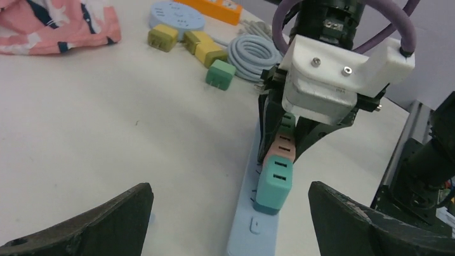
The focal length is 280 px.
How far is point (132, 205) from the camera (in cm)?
11.9
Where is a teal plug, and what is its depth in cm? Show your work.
Position in the image: (221, 72)
Edge pixels: (215, 86), (225, 62)
Size in pixels = sqrt((225 - 215)^2 + (86 - 62)^2) = 26 px
Real size: about 4.5 cm
Distance from the camera = focal length * real size / size in pixels = 280 * 4.5 / 26 = 48.5 cm
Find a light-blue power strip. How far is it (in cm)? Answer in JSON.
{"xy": [249, 255], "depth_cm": 24.1}
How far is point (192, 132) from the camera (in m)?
0.378
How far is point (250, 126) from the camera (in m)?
0.422
